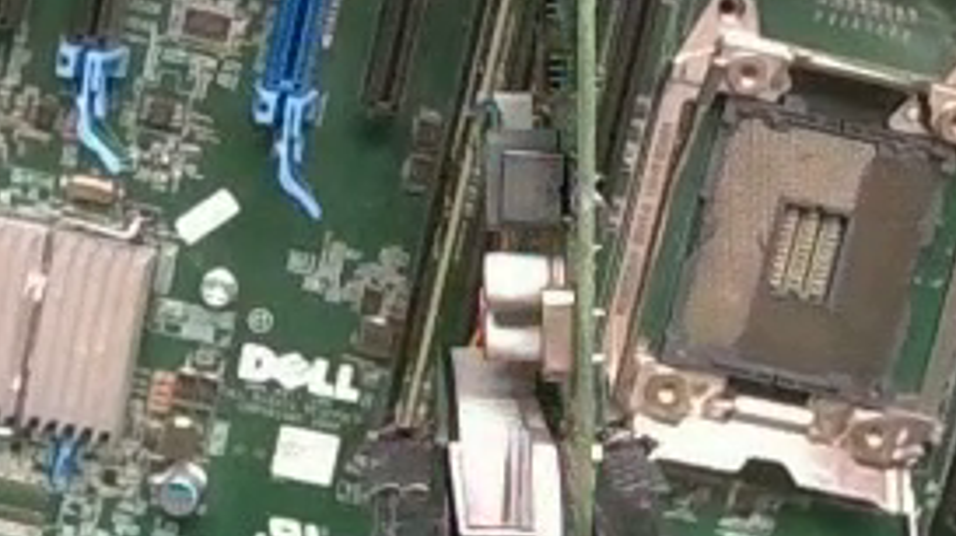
Operator: If the wrist turned the camera toward the empty processor socket, would it be turning left or right?
Robot: right
Operator: Would you need to add to the empty processor socket's x-coordinate to reach the centre's x?
Robot: no
